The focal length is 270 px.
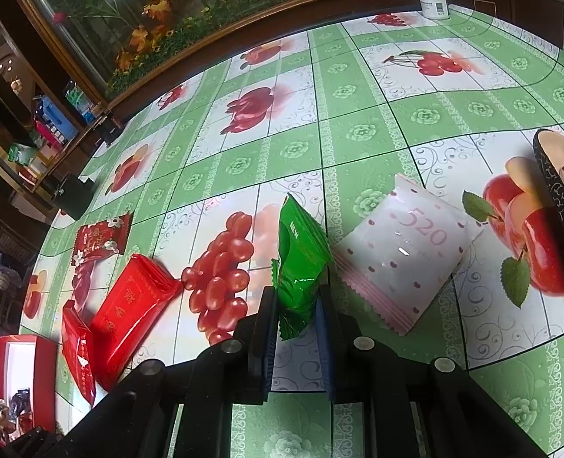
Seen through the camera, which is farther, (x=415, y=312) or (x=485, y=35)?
(x=485, y=35)

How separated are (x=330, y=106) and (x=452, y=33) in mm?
235

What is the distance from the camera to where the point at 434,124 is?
0.157 m

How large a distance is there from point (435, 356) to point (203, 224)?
0.170 m

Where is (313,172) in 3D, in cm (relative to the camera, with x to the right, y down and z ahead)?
(2.1, -3.8, 17.7)

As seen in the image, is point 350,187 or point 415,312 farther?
point 350,187

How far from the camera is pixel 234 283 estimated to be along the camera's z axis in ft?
0.502

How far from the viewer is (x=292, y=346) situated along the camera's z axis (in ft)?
0.394

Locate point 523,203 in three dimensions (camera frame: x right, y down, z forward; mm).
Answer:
(132, -14, 102)

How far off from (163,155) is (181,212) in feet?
0.422

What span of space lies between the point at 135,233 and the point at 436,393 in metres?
0.257

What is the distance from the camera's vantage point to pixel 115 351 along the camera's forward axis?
14.4 centimetres

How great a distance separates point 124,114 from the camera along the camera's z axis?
3.673ft

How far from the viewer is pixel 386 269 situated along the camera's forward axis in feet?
0.373

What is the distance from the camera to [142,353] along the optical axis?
15.2 cm

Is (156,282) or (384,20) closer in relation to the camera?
(156,282)

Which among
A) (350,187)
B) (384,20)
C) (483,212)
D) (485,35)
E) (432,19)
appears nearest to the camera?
(483,212)

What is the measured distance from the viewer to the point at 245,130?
246 mm

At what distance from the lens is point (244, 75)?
1.122 feet

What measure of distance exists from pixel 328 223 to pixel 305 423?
106 millimetres

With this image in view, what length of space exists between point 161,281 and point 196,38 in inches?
46.30

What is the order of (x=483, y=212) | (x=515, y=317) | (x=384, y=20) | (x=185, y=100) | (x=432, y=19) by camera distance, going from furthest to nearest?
(x=185, y=100) → (x=384, y=20) → (x=432, y=19) → (x=483, y=212) → (x=515, y=317)

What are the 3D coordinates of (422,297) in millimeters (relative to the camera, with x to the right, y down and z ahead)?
(61, 30, 104)
